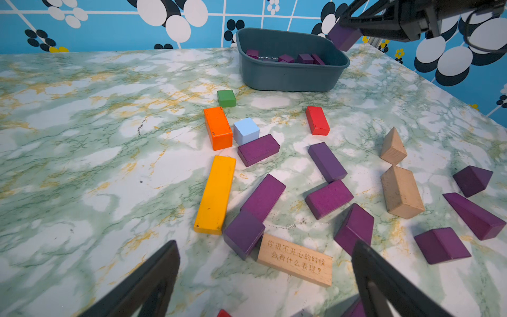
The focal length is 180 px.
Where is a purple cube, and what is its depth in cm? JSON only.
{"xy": [242, 233], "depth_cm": 17.7}
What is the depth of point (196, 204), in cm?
21.3
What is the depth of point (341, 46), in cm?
25.5
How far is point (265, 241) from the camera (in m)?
0.188
